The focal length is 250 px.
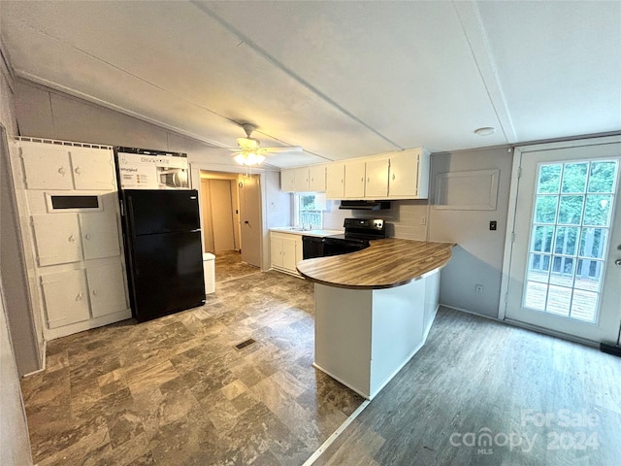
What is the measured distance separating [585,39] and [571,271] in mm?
2439

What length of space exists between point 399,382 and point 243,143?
2735mm

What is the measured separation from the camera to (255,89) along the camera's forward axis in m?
2.09

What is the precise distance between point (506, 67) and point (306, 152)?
271cm

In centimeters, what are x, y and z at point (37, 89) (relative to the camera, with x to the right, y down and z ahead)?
(-299, -156, 270)

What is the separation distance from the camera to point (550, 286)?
9.09 ft

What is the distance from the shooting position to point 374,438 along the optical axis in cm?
156

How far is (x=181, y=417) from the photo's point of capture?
172 cm

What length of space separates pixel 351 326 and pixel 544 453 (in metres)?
1.30

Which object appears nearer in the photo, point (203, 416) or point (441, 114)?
point (203, 416)

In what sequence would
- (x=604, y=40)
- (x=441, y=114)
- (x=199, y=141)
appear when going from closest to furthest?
(x=604, y=40)
(x=441, y=114)
(x=199, y=141)

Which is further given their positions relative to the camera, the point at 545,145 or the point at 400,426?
the point at 545,145

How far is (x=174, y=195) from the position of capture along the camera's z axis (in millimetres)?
3160

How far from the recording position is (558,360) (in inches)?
90.8

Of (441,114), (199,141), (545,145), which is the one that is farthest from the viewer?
(199,141)

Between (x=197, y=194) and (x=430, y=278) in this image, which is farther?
(x=197, y=194)

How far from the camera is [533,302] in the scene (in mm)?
2883

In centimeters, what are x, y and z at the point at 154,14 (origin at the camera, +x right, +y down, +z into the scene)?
(-90, -127, 143)

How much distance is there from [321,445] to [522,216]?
10.2 ft

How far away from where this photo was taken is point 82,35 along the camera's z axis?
175 cm

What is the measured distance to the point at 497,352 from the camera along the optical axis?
2434 millimetres

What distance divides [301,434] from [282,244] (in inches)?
143

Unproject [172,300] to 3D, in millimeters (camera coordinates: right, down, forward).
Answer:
(-1835, 895, 3271)
